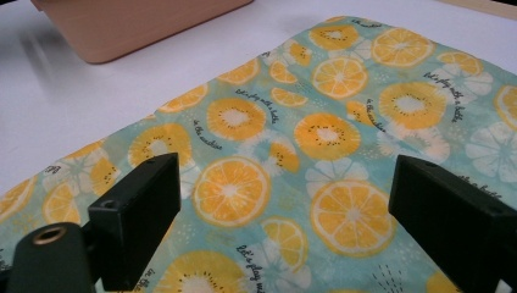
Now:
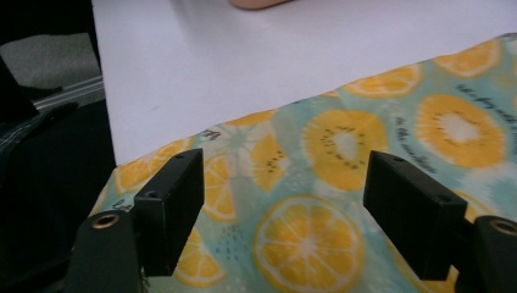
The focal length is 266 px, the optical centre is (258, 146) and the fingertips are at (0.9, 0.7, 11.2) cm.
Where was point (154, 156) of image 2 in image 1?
[3, 199]
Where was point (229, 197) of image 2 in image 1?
[75, 210]
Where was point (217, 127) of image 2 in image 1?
[58, 162]
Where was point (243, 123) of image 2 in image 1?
[79, 155]
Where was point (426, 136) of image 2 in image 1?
[214, 127]
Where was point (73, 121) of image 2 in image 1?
out of view
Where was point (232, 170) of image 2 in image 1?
[75, 190]
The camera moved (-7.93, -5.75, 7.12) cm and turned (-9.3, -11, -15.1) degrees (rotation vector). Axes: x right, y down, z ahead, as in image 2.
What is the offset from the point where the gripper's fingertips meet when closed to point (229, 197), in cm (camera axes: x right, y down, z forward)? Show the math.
Same point in image 1: (75, 210)
Lens distortion: small
With the camera's turn undone = (75, 210) rotated by (9.3, 11, 15.1) degrees = (140, 124)
Disparity in x = 140 - 229 = -89 px
Pixels from centre = 140 - 258 = -118 px
Depth = (focal length × move right - pixels from centre × move ahead) / disparity = (266 × (-7.93) - (-118) × 7.12) / (-89) = (-2109.38 - (-840.16)) / (-89) = -1269.22 / (-89) = 14.3 cm
Right of the camera = (x - centre x) × depth / focal length = (229 - 258) × 14.3 / 266 = -1.6 cm
Down from the camera = (y - centre y) × depth / focal length = (197 - 146) × 14.3 / 266 = 2.7 cm
From the fingertips = (right, down, depth) - fingertips = (-1.6, 2.7, 14.3) - (0.9, 0.7, 11.2) = (-2.5, 2.0, 3.1) cm
Would closing now pinch that exact spot? no
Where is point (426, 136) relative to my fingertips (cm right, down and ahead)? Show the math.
Same point in image 1: (214, 127)
Lens distortion: small
With the camera's turn undone = (214, 127) rotated by (9.3, 11, 15.1) degrees = (277, 79)
Disparity in x = 277 - 426 = -149 px
Pixels from centre = 277 - 258 = 19 px
Depth = (focal length × move right - pixels from centre × move ahead) / disparity = (266 × (-7.93) - 19 × 7.12) / (-149) = (-2109.38 - 135.28) / (-149) = -2244.66 / (-149) = 15.1 cm
Right of the camera = (x - centre x) × depth / focal length = (426 - 258) × 15.1 / 266 = 9.5 cm
Down from the camera = (y - centre y) × depth / focal length = (136 - 146) × 15.1 / 266 = -0.6 cm
From the fingertips = (right, down, depth) - fingertips = (9.5, -0.6, 15.1) - (0.9, 0.7, 11.2) = (8.6, -1.3, 3.9) cm
Would closing now pinch that exact spot? no
